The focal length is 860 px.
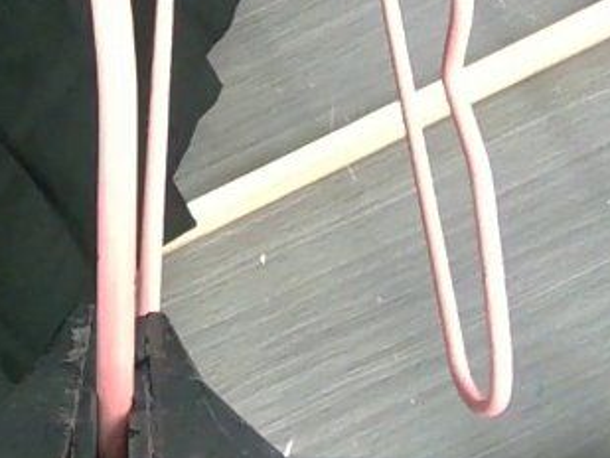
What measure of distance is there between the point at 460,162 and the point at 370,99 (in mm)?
73

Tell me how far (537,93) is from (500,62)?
1.49 inches

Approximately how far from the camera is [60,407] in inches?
3.63

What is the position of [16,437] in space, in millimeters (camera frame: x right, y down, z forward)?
(-29, 21, 83)

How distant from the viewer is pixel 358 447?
1.732ft

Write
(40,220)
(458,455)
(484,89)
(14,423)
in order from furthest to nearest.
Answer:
(484,89) → (458,455) → (40,220) → (14,423)

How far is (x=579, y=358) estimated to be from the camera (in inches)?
21.58

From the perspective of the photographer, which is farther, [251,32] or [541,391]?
[251,32]

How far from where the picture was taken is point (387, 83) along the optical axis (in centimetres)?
60.3

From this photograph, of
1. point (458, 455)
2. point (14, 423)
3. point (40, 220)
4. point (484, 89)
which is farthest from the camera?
point (484, 89)

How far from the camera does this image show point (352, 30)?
614 mm

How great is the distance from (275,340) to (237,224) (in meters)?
0.080

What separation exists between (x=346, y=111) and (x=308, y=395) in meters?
0.193

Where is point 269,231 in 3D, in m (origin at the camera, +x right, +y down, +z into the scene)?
(-0.025, 0.002, 0.567)

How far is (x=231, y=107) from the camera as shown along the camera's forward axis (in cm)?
59.5

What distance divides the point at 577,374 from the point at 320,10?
0.952 ft

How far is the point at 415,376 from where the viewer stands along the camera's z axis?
542mm

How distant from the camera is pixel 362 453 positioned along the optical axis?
1.729 feet

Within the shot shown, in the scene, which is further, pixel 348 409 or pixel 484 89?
pixel 484 89

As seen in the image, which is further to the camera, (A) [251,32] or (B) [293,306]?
(A) [251,32]

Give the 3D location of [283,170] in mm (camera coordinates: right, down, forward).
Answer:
(-15, -37, 550)

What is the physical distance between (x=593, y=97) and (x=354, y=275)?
0.197 m

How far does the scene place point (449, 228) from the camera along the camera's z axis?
572 millimetres
